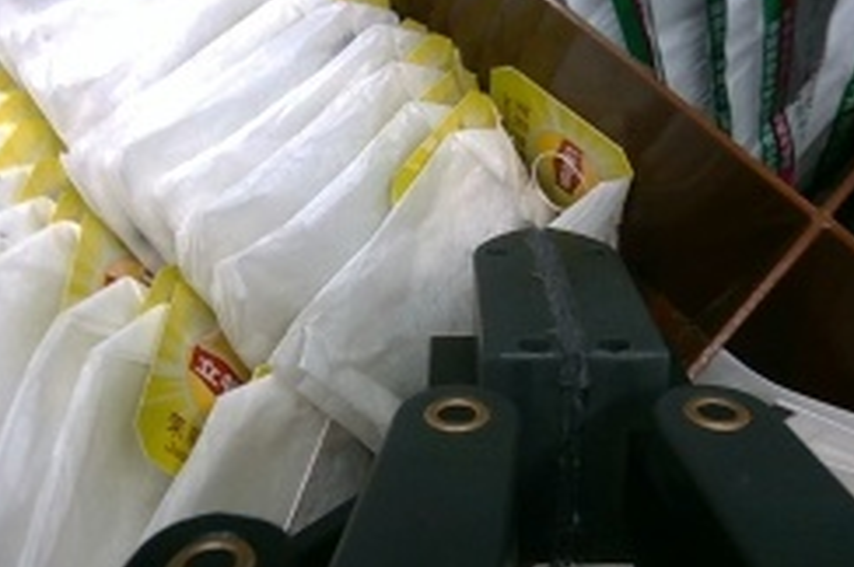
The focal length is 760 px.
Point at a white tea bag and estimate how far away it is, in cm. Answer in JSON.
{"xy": [393, 292], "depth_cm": 11.9}
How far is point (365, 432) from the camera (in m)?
0.118
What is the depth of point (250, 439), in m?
0.109
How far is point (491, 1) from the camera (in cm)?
12.5
